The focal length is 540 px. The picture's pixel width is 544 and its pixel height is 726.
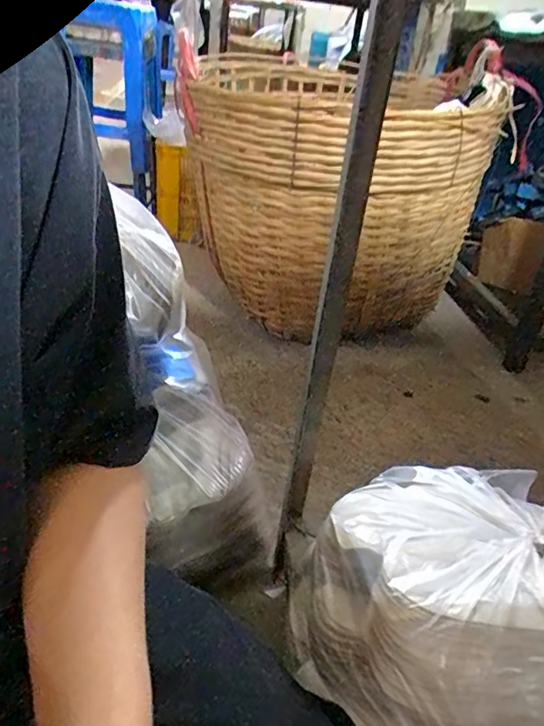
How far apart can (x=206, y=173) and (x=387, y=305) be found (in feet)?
1.690

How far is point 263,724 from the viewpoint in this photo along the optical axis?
44.4cm

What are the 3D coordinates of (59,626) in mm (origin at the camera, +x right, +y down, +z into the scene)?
(-100, 124, 257)

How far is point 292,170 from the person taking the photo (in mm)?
1042

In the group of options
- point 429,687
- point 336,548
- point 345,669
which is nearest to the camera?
point 429,687

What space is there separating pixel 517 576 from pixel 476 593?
53mm

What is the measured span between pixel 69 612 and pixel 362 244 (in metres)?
1.079

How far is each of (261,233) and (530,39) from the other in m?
0.996

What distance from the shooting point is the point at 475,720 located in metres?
0.425

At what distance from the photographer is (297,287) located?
118.3cm

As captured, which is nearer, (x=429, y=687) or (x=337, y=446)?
(x=429, y=687)

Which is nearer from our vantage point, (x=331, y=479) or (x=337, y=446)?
(x=331, y=479)

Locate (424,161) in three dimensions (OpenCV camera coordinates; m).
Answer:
(0.300, -0.396, 1.066)

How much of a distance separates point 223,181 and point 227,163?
0.048 meters

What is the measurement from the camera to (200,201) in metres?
1.335

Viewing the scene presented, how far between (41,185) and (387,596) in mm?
401

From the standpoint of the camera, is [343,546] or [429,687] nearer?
[429,687]

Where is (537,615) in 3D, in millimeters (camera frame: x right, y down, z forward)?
(217, 206, 444)

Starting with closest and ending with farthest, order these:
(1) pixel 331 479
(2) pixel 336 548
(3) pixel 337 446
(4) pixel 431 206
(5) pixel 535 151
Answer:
(2) pixel 336 548 < (1) pixel 331 479 < (3) pixel 337 446 < (4) pixel 431 206 < (5) pixel 535 151

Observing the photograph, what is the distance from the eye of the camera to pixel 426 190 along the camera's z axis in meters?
1.129

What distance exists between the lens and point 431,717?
426mm

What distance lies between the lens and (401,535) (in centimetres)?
51.6

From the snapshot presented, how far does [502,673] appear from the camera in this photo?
1.388 feet
